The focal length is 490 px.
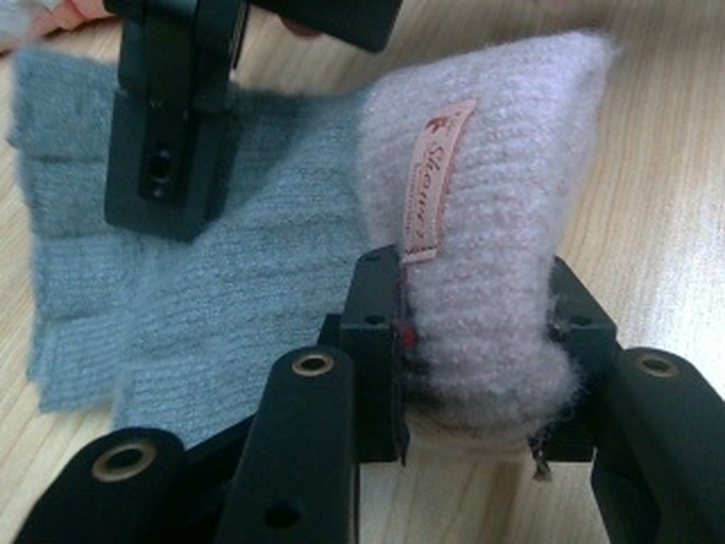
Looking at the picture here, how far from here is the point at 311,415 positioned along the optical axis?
6.1 centimetres

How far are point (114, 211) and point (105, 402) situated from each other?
0.051m

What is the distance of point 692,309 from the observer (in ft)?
0.362

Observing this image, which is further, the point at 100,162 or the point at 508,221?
the point at 100,162

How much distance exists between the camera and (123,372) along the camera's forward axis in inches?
5.08

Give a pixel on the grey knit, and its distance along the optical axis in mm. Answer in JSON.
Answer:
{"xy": [259, 273], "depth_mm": 133}

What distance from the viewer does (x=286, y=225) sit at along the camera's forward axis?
0.445 ft

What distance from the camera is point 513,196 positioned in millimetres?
81

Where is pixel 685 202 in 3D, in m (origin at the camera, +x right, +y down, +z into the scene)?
(0.086, -0.018, 0.122)

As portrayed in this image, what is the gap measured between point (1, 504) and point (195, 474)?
0.116m

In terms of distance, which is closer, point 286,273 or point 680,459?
point 680,459

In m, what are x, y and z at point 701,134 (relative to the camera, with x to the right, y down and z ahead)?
(0.096, -0.039, 0.130)

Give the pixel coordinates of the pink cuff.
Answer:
[497, 159]

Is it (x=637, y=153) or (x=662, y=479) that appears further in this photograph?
(x=637, y=153)

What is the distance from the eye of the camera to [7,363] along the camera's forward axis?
165mm

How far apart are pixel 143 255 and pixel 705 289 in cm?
15.1

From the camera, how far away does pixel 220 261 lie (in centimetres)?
13.6

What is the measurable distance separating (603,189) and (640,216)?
1.3 cm

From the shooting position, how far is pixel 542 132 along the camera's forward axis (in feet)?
0.268
